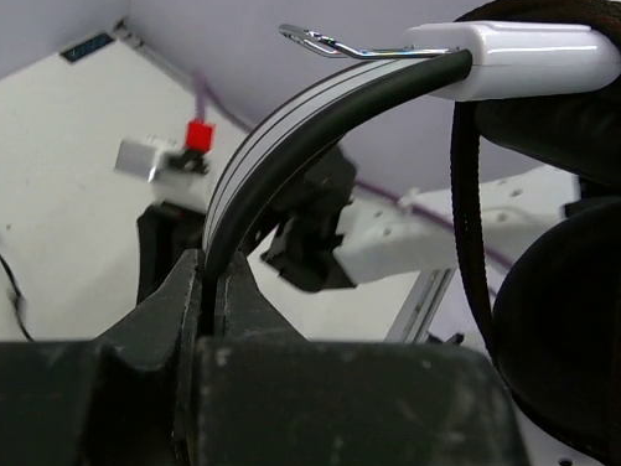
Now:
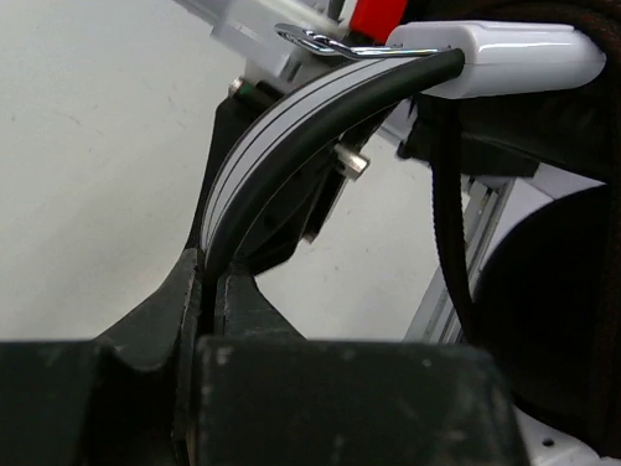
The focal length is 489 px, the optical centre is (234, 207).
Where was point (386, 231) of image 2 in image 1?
[346, 293]
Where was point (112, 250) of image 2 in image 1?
[107, 304]
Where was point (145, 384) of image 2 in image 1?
on the gripper
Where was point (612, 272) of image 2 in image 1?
moved
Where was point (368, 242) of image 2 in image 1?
[330, 303]
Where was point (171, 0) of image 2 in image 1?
[170, 78]
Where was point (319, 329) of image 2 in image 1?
hidden
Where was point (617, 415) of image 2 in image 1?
moved
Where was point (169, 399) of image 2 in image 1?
on the gripper
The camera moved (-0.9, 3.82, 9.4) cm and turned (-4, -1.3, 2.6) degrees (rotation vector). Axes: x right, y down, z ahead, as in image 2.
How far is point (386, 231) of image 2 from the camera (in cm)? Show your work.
Match in image 1: (346, 293)
Lens distortion: small
Without the rotation = (346, 293) rotated by (4, 1.3, -2.6) degrees = (360, 253)
Parallax in x = 360 − 386 = -26 px
Pixels from centre = 360 − 234 = 126 px
Depth = (focal length × move right − pixels from centre × move ahead) / parallax = (489 × (-0.9) − 126 × 9.4) / (-26) = (-440.1 − 1184.4) / (-26) = -1624.5 / (-26) = 62.5 cm
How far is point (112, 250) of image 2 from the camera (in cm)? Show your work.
Match in image 1: (107, 304)
Lens distortion: small
Without the rotation = (107, 304) rotated by (4, 1.3, -2.6) degrees = (124, 274)
Parallax in y = 274 − 250 = 24 px
Pixels from centre = 274 − 207 = 67 px
Depth = (focal length × move down − pixels from centre × move ahead) / parallax = (489 × 3.82 − 67 × 9.4) / 24 = (1867.98 − 629.8) / 24 = 1238.18 / 24 = 51.6 cm
